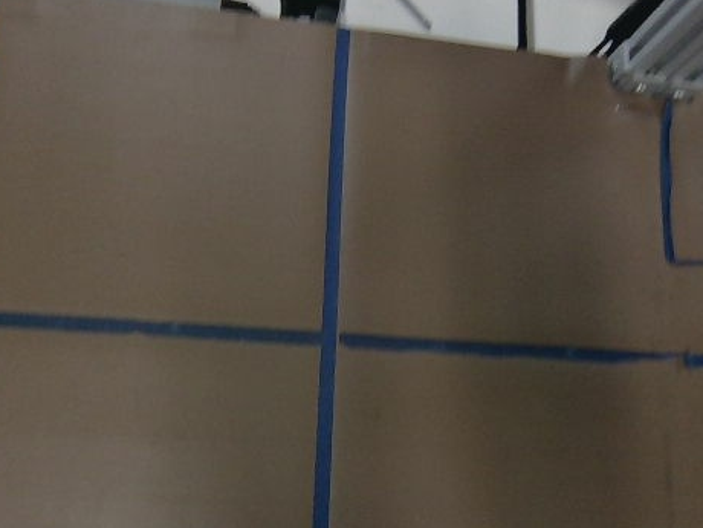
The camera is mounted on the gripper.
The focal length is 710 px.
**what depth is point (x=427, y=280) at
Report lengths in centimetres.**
Depth: 46 cm.

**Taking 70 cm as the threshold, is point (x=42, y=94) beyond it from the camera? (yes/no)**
No.

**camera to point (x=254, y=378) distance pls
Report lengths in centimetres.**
Depth: 45 cm.

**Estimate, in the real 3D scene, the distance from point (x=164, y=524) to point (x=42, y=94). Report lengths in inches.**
Roughly 11 in.

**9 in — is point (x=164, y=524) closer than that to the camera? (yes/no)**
No.

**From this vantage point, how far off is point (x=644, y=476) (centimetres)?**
Its depth is about 45 cm.

